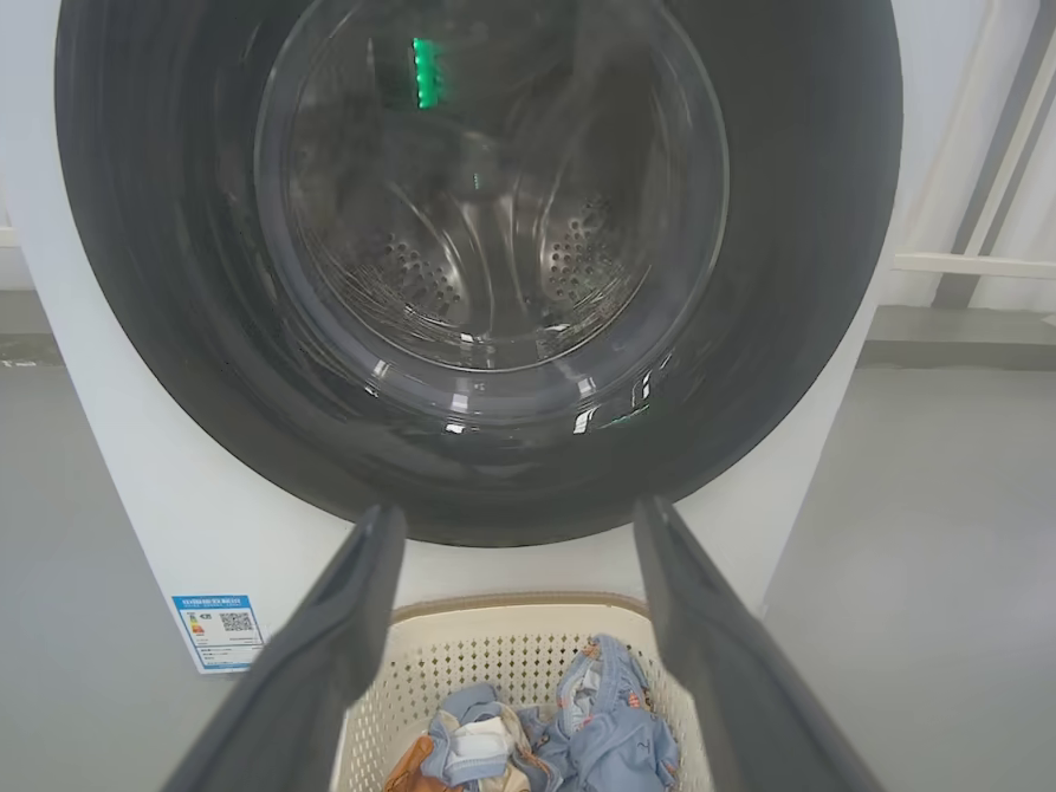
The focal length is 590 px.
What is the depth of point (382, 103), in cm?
35.8
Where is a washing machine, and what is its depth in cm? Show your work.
Pixel: (454, 240)
Opposite edges: (57, 336), (863, 336)
Span in the image = 863 − 57 = 806 px
Actual span ≈ 57.9 cm
Depth = focal length × actual span ÷ span in the image = 590 × 57.9 ÷ 806 = 42.4 cm
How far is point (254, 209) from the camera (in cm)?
35.8
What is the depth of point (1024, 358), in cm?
129.8
